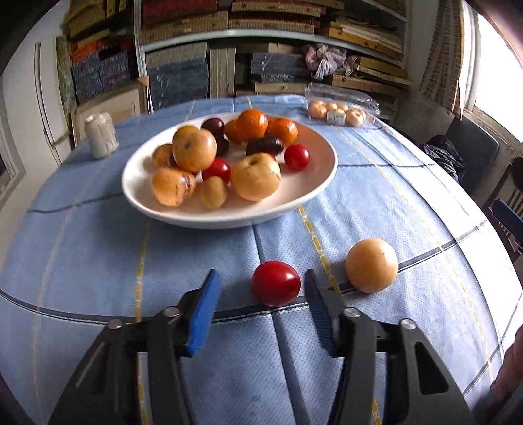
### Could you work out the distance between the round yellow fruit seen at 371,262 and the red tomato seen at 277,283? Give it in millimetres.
about 71 mm

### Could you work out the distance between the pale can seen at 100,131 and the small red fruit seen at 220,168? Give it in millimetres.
about 301 mm

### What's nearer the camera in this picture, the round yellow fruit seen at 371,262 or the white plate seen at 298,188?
the round yellow fruit

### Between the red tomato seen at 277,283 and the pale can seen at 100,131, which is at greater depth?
the pale can

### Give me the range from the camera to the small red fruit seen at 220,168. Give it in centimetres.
about 18.8 cm

